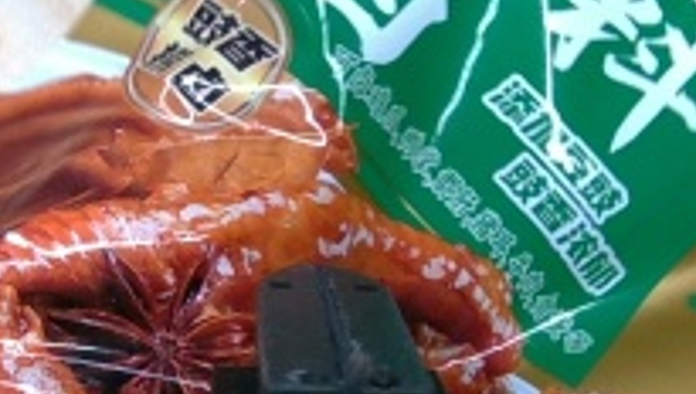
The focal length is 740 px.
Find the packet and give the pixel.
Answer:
(202, 324)

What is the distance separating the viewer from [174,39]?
127mm

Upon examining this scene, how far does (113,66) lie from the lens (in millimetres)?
124

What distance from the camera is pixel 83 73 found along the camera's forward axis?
123 mm

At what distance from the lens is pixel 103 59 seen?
0.124m
